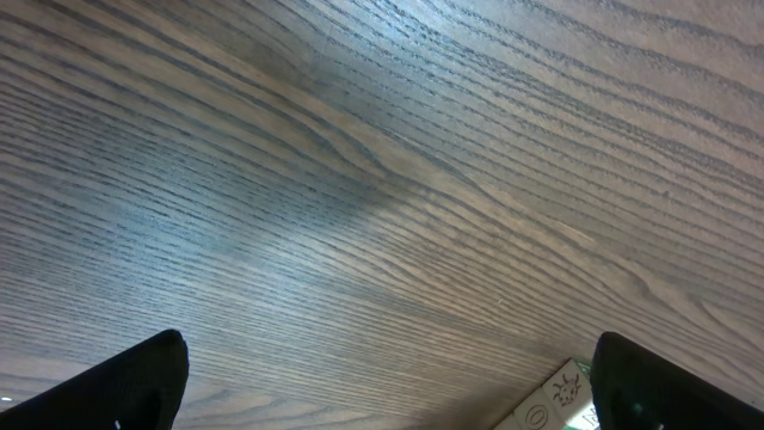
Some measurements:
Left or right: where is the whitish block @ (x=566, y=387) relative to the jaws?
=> right
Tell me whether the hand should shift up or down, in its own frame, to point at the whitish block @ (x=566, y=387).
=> down
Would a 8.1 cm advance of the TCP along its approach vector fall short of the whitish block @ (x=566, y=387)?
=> yes
